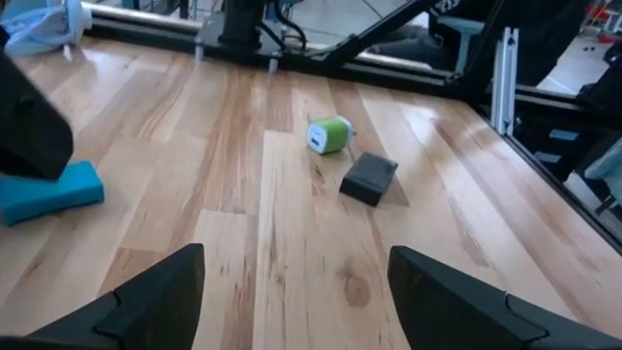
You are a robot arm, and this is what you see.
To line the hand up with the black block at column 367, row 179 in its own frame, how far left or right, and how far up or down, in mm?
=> Go 77 mm to the right and 35 mm down.
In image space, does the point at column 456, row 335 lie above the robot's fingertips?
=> No.
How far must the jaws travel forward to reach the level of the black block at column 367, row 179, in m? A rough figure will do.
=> About 0.22 m along the axis.
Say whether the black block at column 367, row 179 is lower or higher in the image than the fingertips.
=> The black block at column 367, row 179 is higher in the image.
